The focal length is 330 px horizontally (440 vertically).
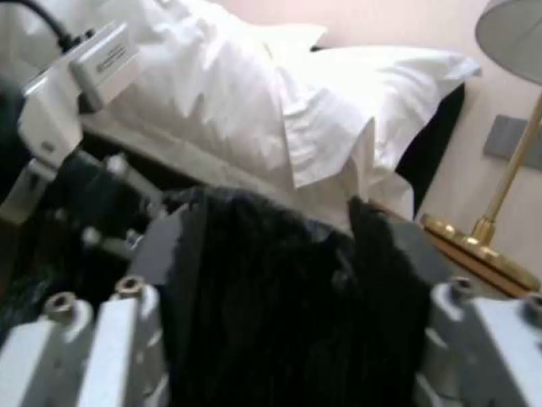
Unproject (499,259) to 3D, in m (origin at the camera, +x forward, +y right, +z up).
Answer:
(0.621, 0.421, -0.078)

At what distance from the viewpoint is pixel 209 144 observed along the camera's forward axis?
1.907 feet

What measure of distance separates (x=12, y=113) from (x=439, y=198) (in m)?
1.12

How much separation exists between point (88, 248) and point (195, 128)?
0.39 metres

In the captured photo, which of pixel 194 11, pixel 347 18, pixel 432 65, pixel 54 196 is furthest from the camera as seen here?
pixel 347 18

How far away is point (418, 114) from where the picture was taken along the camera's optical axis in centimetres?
101.1

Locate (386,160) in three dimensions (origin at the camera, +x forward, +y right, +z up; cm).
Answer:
(91.2, 31.2, 8.6)

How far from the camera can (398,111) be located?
0.99 m

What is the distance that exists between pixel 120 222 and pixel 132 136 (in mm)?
356

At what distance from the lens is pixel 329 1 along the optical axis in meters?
1.64

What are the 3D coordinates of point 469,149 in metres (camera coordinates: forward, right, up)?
(1.037, 0.607, 0.122)

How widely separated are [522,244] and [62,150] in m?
1.05

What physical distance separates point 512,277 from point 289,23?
1531 mm

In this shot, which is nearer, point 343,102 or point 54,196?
point 54,196

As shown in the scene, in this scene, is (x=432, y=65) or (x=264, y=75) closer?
(x=264, y=75)

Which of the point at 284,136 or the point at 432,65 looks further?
the point at 432,65

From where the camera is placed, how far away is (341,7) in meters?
1.57

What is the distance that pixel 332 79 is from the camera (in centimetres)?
69.1

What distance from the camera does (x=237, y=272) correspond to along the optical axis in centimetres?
26.6

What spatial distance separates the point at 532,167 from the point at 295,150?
701 mm

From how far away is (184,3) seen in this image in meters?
0.54

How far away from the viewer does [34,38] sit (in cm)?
40.3

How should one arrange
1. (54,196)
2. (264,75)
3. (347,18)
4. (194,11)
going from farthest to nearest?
(347,18), (264,75), (194,11), (54,196)
